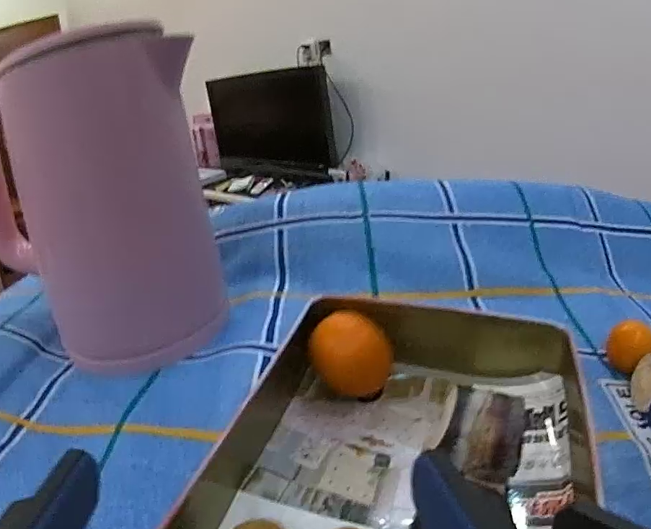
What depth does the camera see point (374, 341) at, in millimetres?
223 mm.
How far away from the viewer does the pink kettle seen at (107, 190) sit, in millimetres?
232 mm.
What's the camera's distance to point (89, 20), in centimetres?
295.1 cm.
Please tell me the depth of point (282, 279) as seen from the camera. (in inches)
14.6 in.
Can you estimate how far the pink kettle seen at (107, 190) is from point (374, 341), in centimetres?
17.3 cm.
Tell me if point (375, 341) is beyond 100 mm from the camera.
Yes.
